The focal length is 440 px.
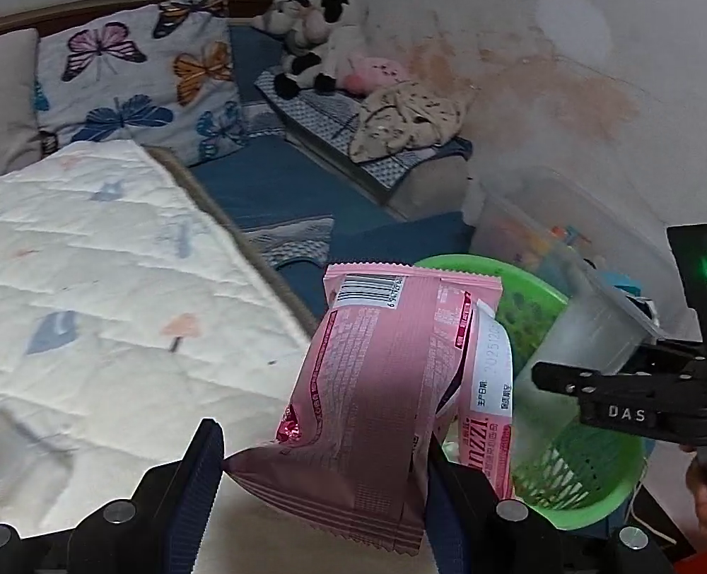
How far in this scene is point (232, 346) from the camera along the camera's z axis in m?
0.28

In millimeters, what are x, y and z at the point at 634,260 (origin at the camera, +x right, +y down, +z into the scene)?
(611, -68, 803)

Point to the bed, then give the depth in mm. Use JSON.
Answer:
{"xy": [16, 292], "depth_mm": 272}

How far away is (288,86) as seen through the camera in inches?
47.34

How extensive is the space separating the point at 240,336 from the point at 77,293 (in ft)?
0.45

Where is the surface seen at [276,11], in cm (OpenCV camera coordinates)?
(-21.7, -86.8, 115.3)

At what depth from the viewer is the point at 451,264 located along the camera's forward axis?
40.8 centimetres

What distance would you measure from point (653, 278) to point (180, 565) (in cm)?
98.0

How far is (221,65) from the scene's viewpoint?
42.39 inches

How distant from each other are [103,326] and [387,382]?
0.24 meters

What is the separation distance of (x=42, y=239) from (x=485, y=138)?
1.00 m

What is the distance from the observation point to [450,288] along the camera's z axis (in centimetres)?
14.5

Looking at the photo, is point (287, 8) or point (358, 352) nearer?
point (358, 352)

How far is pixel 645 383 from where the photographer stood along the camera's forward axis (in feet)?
0.59

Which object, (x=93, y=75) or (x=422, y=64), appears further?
(x=422, y=64)

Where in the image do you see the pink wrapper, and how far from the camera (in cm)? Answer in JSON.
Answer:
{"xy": [384, 398], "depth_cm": 11.3}

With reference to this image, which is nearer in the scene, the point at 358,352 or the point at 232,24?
the point at 358,352

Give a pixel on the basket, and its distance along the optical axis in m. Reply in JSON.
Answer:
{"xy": [589, 469], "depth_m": 0.331}

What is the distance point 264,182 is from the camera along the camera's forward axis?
3.550 feet

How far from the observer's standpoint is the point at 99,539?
0.06 metres
